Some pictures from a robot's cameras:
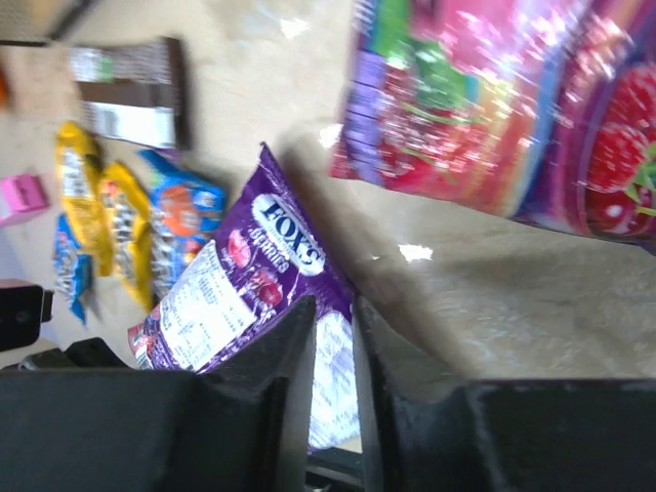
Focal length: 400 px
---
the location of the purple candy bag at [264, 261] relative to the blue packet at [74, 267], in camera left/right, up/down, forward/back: 240 millimeters to the right, 11 millimeters up and 233 millimeters back
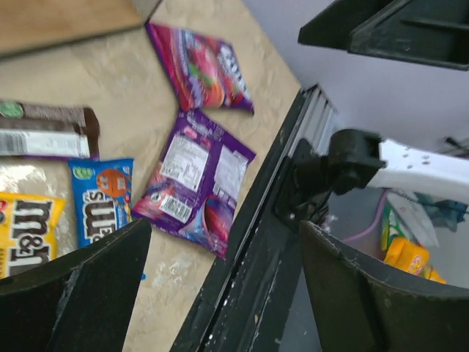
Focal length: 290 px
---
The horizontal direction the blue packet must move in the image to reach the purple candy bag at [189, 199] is right.
